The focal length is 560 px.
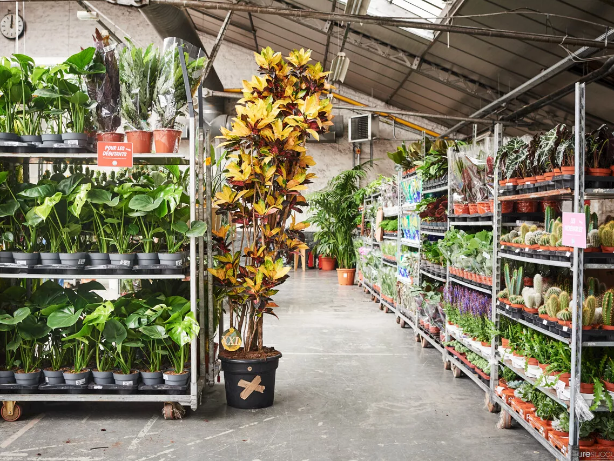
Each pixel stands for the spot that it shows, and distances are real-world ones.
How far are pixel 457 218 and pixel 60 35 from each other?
13101 mm

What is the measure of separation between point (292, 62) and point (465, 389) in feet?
8.93

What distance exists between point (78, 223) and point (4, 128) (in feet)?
2.46

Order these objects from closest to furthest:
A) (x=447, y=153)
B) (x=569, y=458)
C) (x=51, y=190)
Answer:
(x=569, y=458) → (x=51, y=190) → (x=447, y=153)

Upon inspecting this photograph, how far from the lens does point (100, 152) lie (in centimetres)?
331

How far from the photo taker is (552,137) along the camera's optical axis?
9.76 feet

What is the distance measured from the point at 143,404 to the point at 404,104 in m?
12.0

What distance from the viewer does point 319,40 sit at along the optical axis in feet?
36.8

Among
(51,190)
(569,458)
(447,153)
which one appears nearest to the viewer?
(569,458)

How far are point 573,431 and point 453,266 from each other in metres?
2.03

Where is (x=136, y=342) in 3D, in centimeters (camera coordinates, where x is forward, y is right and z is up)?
(345, -106, -69)

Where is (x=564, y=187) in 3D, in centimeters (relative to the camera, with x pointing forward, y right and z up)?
(276, 128, 21)

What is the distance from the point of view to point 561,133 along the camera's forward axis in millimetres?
2990

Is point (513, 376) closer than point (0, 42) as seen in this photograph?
Yes

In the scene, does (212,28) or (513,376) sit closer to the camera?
(513,376)

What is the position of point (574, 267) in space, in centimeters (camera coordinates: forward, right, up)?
(265, 127, -18)

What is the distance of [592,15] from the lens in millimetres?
6492

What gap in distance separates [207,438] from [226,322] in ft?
11.8

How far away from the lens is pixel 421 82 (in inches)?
451

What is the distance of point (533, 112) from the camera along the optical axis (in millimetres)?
10792

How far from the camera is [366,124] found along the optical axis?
13.8 metres

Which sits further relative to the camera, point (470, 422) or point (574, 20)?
point (574, 20)

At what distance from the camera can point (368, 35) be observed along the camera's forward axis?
10042 mm
